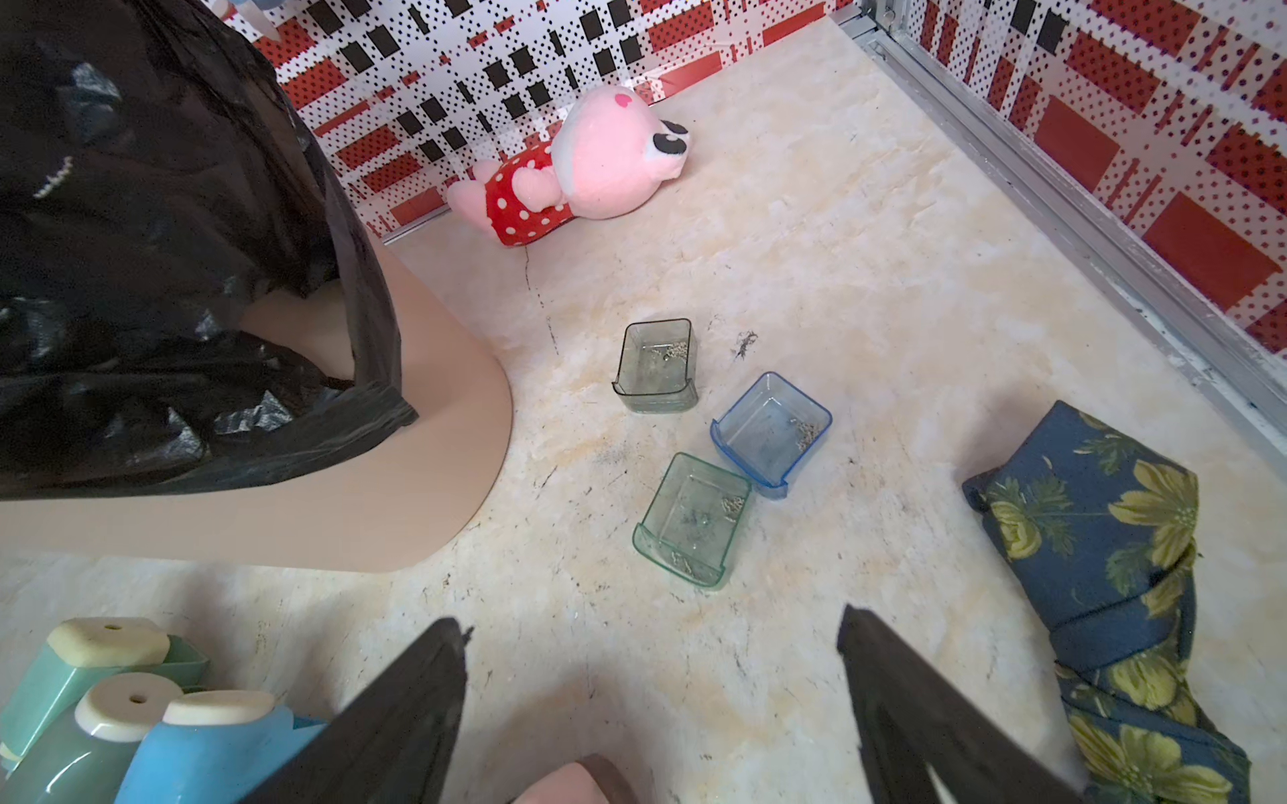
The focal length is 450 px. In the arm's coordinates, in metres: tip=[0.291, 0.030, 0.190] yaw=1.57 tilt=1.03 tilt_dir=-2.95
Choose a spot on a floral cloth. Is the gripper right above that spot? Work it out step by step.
Floral cloth: at (1114, 557)
Going straight down, the gripper lands at: (754, 671)
Offset right in the picture ≈ 0.156 m
Offset up in the picture ≈ 0.037 m
Picture right, in the arm's axes = (cos(yaw), sin(yaw)) = (cos(1.57), sin(1.57)) = (0.001, 1.000)
Picture up, in the arm's axes = (-sin(yaw), cos(yaw)) = (-1.000, 0.001)
Move = offset right * picture right + offset up * picture up = 0.156 * (0.001, 1.000) + 0.037 * (-1.000, 0.001) = (-0.037, 0.156) m
New position = tip + move = (0.291, 0.030) + (-0.037, 0.156) = (0.254, 0.186) m
Distance to move = sqrt((-0.037)^2 + 0.156^2) = 0.160 m
Lined up (within 0.02 m)? 0.160 >= 0.02, so no
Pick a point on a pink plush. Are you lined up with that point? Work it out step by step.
Pink plush: at (592, 167)
Going straight down, the gripper lands at: (754, 671)
Offset right in the picture ≈ -0.079 m
Offset up in the picture ≈ 0.322 m
Picture right, in the arm's axes = (cos(yaw), sin(yaw)) = (cos(1.57), sin(1.57)) = (0.001, 1.000)
Picture up, in the arm's axes = (-sin(yaw), cos(yaw)) = (-1.000, 0.001)
Move = offset right * picture right + offset up * picture up = -0.079 * (0.001, 1.000) + 0.322 * (-1.000, 0.001) = (-0.322, -0.079) m
New position = tip + move = (0.291, 0.030) + (-0.322, -0.079) = (-0.031, -0.049) m
Distance to move = sqrt((-0.322)^2 + (-0.079)^2) = 0.332 m
Lined up (within 0.02 m)? 0.332 >= 0.02, so no
